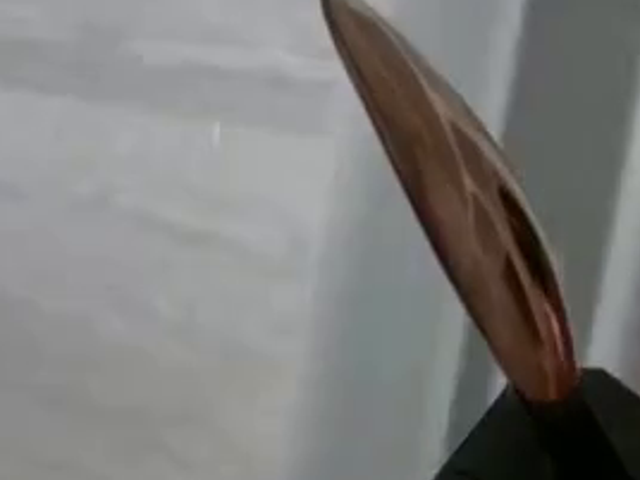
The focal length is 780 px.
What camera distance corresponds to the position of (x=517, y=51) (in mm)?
187

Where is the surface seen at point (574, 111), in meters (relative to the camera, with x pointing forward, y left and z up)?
(0.178, -0.061, 0.031)

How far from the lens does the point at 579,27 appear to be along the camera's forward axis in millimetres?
178

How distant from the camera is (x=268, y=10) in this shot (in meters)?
0.236

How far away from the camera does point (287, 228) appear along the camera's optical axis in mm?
229

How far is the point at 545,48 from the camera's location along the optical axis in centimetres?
18.3

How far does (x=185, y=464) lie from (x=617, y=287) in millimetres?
157

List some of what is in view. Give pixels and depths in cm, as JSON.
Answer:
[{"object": "copper spoon", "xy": [452, 185], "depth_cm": 8.7}]

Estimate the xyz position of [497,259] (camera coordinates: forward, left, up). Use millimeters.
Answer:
(86, -20, -2)

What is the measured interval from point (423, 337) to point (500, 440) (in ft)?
0.363

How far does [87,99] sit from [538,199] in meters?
0.162

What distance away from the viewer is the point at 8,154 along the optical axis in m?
0.295

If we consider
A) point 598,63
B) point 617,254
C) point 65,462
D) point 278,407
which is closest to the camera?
point 617,254

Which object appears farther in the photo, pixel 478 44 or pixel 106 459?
pixel 106 459

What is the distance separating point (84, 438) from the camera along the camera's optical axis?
27.0 cm

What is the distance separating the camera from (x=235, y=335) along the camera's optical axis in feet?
0.779

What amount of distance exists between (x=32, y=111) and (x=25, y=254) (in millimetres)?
49

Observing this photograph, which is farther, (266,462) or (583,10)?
(266,462)
